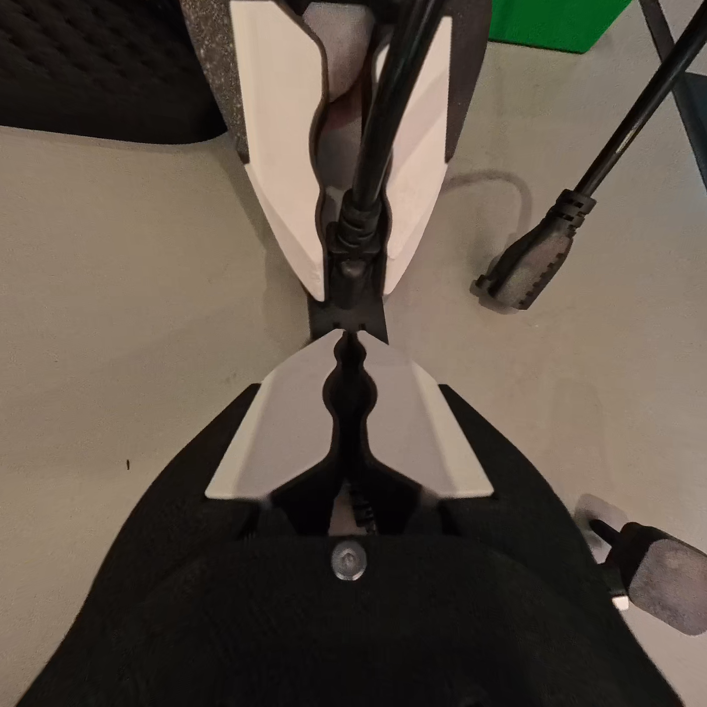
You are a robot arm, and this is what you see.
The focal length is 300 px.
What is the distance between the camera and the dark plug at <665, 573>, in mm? 128 millimeters
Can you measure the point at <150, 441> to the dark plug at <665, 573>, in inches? 9.5 inches
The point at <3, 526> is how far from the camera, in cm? 12.8 centimeters
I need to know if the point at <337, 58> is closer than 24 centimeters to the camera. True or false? true
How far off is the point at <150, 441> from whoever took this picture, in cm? 14.5 centimeters
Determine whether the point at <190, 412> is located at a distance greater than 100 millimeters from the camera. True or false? true
